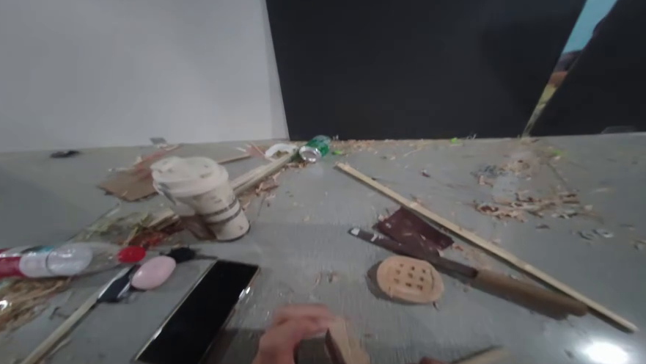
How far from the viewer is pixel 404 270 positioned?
1.004 ft

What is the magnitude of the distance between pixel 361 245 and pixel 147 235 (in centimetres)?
39.4

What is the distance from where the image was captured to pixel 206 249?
0.388 m

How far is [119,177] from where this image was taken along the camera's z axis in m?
0.643

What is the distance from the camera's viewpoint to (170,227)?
0.445m

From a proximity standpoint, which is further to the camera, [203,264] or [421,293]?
[203,264]

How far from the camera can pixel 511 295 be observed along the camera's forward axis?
0.268m

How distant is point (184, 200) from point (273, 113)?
1.916 feet

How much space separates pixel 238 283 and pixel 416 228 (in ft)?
0.991

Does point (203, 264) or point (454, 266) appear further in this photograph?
point (203, 264)

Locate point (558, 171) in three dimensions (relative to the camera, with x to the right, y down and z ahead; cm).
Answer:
(56.9, -3.2, 54.1)

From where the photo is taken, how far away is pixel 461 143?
707 millimetres

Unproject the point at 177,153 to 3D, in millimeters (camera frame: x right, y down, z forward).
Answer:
(-444, -111, 752)

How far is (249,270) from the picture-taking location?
33.9cm

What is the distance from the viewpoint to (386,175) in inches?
22.39

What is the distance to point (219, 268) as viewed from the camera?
34.5 centimetres

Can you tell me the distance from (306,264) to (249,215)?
0.189 meters

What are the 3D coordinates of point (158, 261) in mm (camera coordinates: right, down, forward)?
(-254, 166, 353)

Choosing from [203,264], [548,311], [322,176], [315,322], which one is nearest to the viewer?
[315,322]

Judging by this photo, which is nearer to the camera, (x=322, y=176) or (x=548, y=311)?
(x=548, y=311)

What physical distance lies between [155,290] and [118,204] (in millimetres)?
331

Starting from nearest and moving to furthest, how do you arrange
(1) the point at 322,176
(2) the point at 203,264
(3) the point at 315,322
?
(3) the point at 315,322 → (2) the point at 203,264 → (1) the point at 322,176

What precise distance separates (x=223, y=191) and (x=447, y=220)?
38.0 centimetres
